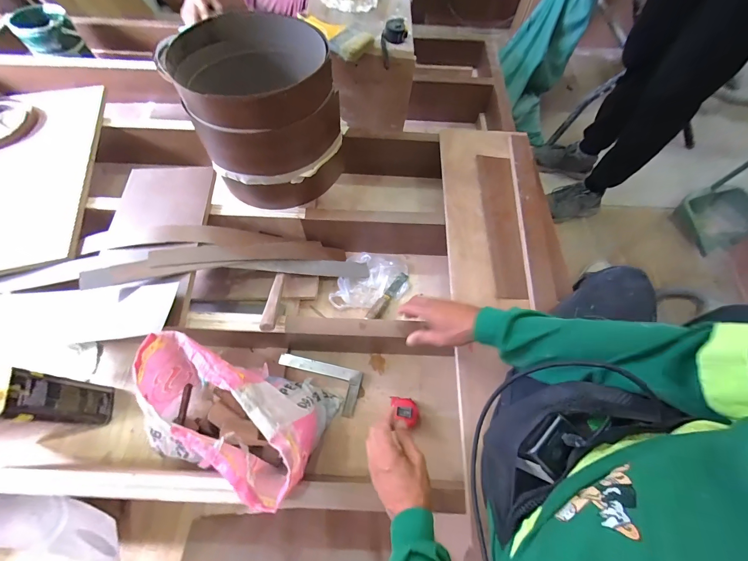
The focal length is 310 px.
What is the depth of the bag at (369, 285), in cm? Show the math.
Endpoints: (336, 281), (407, 281)
Physical span ≈ 19.6 cm
Apparent span = 407 - 336 = 71 px
Depth = focal length × physical span / apparent span = 310 × 19.6 / 71 = 85.6 cm
